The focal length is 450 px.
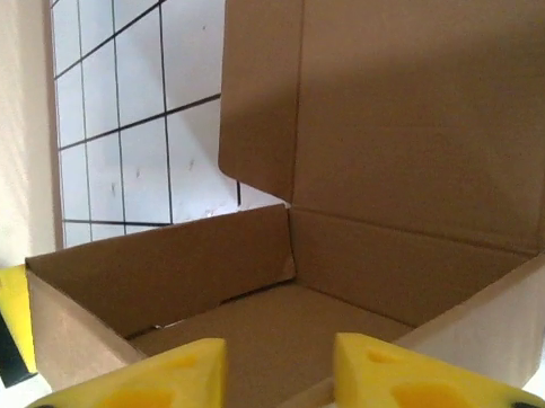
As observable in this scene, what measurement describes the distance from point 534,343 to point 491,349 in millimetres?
43

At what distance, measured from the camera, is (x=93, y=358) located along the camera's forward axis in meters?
0.140

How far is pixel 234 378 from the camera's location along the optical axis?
0.631 feet

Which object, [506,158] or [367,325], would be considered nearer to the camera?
[506,158]

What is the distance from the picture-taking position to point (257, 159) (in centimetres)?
30.1

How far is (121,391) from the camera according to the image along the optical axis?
0.071 meters

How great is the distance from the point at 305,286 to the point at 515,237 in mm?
133

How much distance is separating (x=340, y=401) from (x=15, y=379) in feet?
0.665

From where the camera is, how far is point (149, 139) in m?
0.422

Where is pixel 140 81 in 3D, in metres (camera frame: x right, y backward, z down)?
(-0.128, -0.429, -0.119)

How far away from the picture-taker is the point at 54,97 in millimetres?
626

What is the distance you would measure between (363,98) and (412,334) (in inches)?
5.97

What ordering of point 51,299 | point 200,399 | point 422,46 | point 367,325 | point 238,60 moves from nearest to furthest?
point 200,399
point 51,299
point 422,46
point 367,325
point 238,60

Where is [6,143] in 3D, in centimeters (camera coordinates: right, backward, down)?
(-40.5, -67.0, -9.2)

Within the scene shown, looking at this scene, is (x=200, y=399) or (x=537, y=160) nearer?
(x=200, y=399)

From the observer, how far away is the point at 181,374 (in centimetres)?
7.5

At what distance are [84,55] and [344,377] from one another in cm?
55.5

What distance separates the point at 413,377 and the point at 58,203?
2.160 feet

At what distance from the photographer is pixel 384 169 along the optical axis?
0.753 ft

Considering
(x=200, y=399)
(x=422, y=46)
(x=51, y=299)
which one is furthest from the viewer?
(x=422, y=46)

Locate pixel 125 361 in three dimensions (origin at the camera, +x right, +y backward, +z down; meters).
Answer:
(-0.040, -0.121, 0.043)

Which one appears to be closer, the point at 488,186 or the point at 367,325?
the point at 488,186

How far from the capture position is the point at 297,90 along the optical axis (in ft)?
0.888
